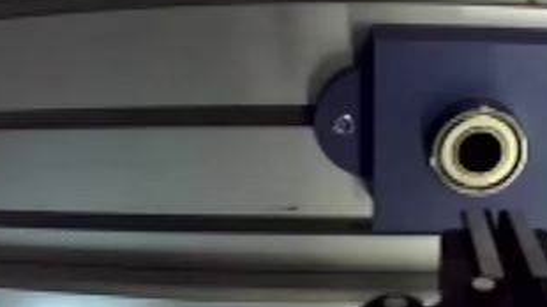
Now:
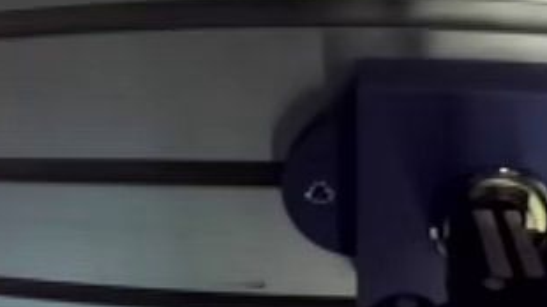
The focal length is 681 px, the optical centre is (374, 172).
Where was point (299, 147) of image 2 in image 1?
[326, 92]
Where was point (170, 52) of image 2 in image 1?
[230, 20]
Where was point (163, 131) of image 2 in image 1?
[222, 82]
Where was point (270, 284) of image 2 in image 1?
[302, 207]
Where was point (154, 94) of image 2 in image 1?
[216, 53]
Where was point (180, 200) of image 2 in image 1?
[233, 138]
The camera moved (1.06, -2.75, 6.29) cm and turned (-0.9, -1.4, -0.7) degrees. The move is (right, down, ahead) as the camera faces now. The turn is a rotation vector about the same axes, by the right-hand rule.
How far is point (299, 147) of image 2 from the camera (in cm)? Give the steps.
Same point in image 1: (326, 92)
Lens distortion: small
With the camera's turn undone = (326, 92) rotated by (0.9, 1.4, 0.7) degrees = (344, 81)
Parallax in y = 81 - 147 = -66 px
Pixels from centre = 81 - 172 = -91 px
Depth = (focal length · move down - pixels from centre · move ahead) / parallax = (681 · (-2.75) - (-91) · 6.29) / (-66) = (-1872.75 - (-572.39)) / (-66) = -1300.36 / (-66) = 19.7 cm
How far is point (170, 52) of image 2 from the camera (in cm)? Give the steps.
Same point in image 1: (230, 20)
Lens distortion: too large to triangulate
Estimated depth ≈ 18.5 cm
